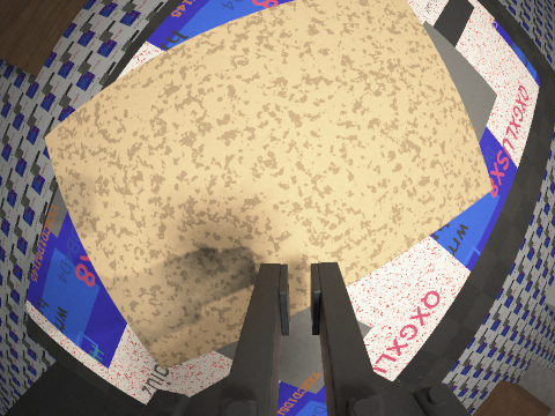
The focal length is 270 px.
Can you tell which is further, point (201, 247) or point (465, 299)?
point (465, 299)

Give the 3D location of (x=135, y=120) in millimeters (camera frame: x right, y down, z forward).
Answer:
(-76, -46, 124)

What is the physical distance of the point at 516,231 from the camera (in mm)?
250

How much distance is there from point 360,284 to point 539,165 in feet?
1.074

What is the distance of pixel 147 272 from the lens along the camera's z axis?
131 millimetres

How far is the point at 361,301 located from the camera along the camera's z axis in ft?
0.778

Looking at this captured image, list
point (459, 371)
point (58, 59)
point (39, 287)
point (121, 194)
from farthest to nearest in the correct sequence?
point (459, 371), point (58, 59), point (39, 287), point (121, 194)

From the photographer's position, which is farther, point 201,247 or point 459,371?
point 459,371

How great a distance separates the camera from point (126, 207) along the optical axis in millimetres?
128

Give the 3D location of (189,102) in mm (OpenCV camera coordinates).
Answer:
(-46, -54, 126)

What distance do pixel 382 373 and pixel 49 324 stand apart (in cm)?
39.7

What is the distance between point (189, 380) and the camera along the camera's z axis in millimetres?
231

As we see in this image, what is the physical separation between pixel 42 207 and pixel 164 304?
1.347 m

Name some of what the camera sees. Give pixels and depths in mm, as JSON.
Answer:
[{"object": "box", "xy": [264, 164], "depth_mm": 131}]

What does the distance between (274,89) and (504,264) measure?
34.9cm

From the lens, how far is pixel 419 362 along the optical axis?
0.253m

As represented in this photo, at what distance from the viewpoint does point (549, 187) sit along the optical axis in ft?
3.797

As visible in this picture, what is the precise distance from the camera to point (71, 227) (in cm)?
21.0
